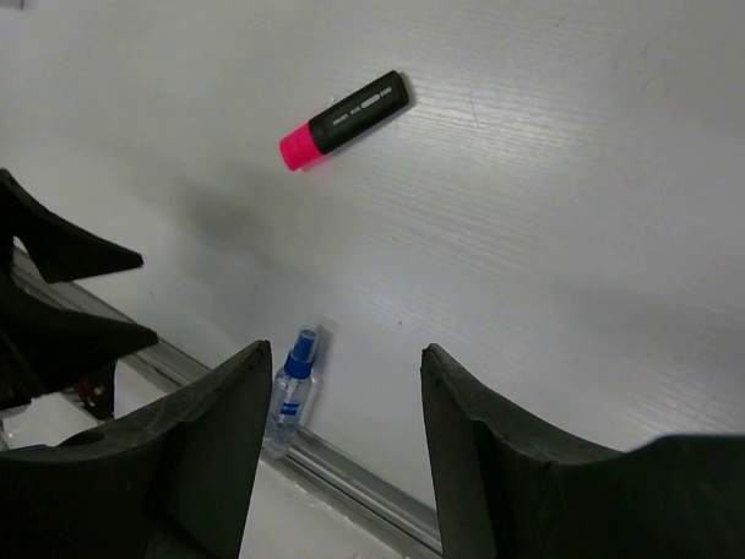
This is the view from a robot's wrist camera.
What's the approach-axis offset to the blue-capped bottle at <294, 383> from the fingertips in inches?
Estimated 4.5 inches.
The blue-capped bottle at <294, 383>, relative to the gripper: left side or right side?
Left, no doubt.
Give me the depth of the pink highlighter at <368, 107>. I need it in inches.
Looks like 12.4 inches.
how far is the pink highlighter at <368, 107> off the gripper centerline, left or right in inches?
It comes to 0.3 inches right.
